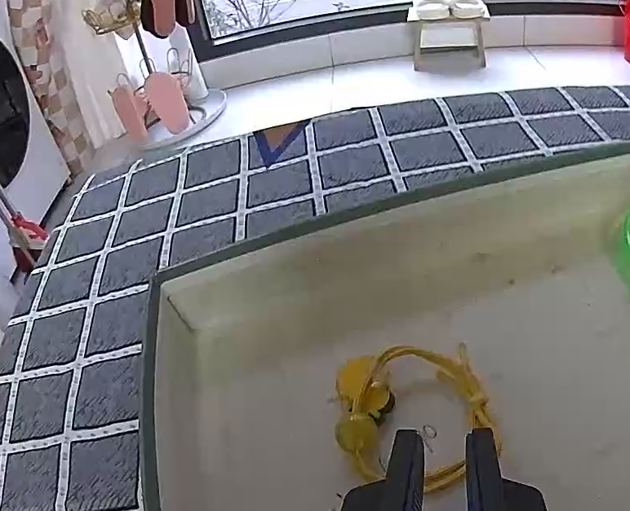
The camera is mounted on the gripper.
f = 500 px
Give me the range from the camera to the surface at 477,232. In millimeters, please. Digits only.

201

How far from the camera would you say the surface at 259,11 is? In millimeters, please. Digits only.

1778

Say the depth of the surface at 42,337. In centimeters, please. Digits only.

24.1

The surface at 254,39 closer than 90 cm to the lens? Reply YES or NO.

NO

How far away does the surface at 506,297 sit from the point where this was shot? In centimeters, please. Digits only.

18.5

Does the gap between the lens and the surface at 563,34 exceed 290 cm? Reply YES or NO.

NO

